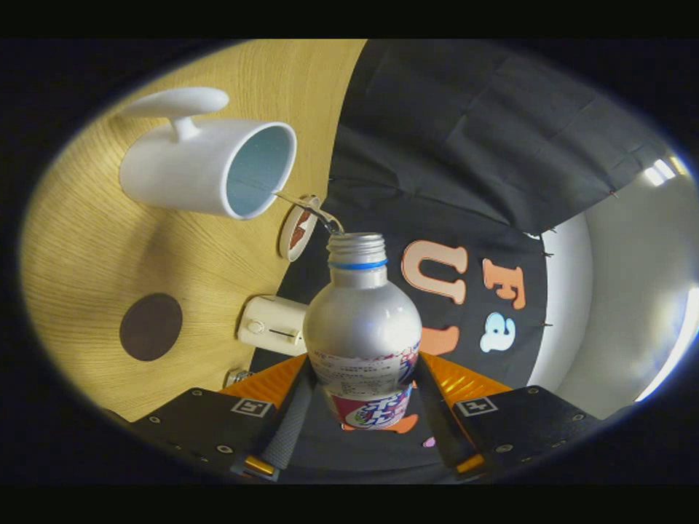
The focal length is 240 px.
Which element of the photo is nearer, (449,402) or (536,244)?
(449,402)

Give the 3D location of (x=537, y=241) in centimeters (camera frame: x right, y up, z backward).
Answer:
(100.3, 14.2, -98.4)

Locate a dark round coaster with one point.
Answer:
[151, 327]

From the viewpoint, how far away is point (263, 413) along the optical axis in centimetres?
6.6

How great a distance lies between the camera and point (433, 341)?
808mm

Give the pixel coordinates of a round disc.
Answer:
[298,228]

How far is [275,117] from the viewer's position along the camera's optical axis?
248 millimetres

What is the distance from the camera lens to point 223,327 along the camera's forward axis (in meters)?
0.362

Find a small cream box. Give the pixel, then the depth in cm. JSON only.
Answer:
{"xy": [272, 324], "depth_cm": 43.1}

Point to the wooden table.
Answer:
(83, 247)

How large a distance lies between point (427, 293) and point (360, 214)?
0.441 metres

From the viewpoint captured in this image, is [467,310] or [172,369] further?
[467,310]

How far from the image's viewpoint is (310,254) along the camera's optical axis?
0.775m

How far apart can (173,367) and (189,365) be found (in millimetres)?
49

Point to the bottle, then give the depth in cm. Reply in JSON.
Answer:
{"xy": [362, 327], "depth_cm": 10.0}

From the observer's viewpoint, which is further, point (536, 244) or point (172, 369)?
point (536, 244)

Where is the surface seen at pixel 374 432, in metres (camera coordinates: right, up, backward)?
(0.082, -0.700, -0.640)

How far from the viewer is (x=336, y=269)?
110mm

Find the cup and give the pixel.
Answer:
(207, 169)

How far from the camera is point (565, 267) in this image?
1135mm

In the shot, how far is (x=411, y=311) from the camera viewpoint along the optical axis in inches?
4.45

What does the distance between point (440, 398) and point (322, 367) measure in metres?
0.060

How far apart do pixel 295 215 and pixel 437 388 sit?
474 mm
